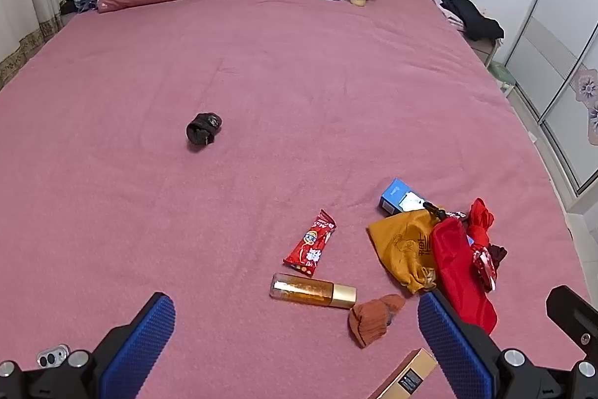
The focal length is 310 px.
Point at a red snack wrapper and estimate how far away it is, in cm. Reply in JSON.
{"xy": [311, 244], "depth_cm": 43.6}
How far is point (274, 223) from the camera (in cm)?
46.9
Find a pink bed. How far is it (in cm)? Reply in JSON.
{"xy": [246, 88], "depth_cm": 64.8}
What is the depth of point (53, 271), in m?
0.38
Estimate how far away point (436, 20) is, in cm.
107.4
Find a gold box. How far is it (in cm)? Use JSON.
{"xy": [396, 389], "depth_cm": 31.8}
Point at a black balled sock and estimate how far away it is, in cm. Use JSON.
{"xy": [203, 126], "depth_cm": 51.3}
